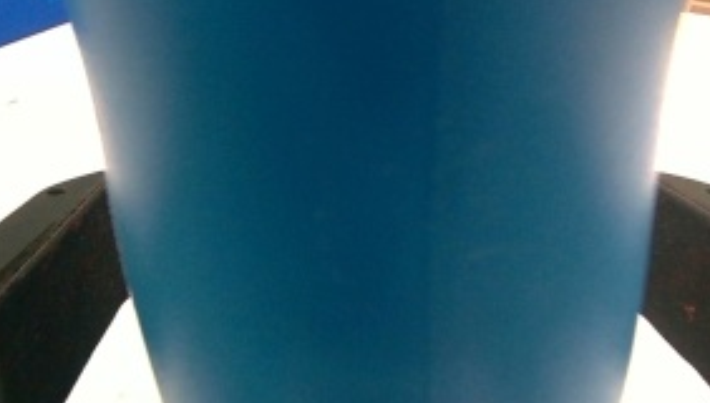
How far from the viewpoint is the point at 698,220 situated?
0.257 feet

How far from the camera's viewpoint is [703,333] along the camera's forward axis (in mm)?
80

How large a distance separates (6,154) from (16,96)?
6.0 centimetres

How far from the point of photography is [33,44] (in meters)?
0.32

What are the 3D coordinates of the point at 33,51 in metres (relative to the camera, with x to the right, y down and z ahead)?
(-0.194, -0.090, 0.312)

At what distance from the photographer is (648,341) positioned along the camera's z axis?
137mm

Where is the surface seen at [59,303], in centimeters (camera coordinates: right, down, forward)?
(-3.9, 1.3, 7.0)

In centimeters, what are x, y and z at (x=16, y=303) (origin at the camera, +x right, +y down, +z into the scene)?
(-3.9, 1.2, 6.1)

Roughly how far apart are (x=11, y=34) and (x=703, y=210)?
371 millimetres

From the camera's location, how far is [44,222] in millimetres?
72

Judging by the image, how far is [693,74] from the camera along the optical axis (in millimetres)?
257

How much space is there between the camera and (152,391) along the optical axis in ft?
0.45

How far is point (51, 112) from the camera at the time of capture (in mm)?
251

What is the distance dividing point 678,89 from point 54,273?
0.26m

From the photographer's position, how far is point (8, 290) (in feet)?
0.20
